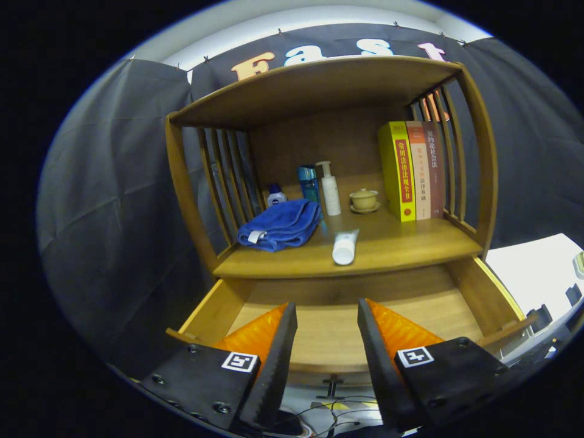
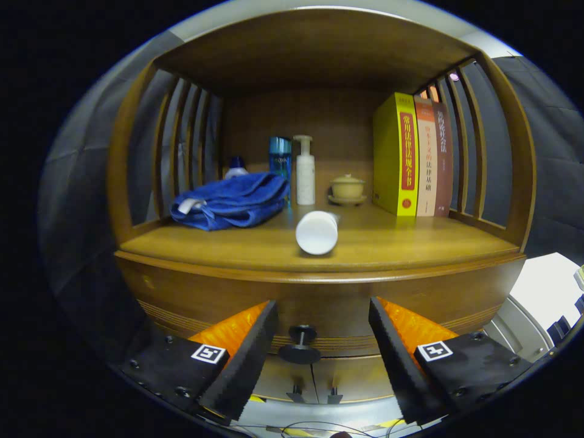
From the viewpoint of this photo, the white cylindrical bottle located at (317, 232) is 16.1 centimetres away.
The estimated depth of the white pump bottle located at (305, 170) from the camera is 43.5 centimetres.
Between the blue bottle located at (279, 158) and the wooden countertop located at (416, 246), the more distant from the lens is the blue bottle.
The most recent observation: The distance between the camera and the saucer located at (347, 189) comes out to 39.8 centimetres.
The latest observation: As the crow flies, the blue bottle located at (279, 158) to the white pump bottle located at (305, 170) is 6.6 centimetres.
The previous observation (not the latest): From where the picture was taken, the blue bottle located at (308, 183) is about 54.8 centimetres away.
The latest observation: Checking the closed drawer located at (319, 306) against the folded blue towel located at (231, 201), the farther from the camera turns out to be the folded blue towel.
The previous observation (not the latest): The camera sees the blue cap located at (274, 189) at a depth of 61.2 centimetres.
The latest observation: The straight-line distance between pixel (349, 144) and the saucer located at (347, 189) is 14.5 centimetres.
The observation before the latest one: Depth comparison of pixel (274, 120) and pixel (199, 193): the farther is pixel (199, 193).
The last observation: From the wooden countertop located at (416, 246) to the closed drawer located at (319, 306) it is 11.9 centimetres.
